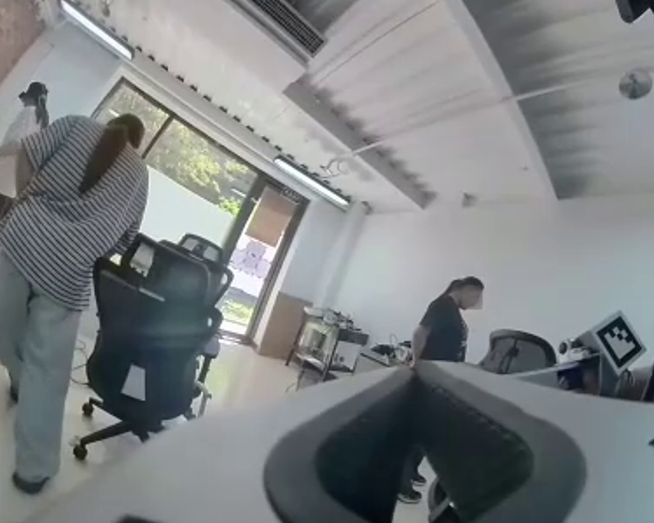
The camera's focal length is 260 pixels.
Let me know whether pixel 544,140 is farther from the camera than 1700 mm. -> yep
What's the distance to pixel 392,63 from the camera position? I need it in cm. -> ~225.4 cm
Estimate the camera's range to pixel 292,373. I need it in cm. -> ~508.5 cm
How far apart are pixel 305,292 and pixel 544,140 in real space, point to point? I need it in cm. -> ~532.5 cm
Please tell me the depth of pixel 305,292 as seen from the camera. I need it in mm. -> ~6043 mm
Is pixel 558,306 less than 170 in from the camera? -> yep
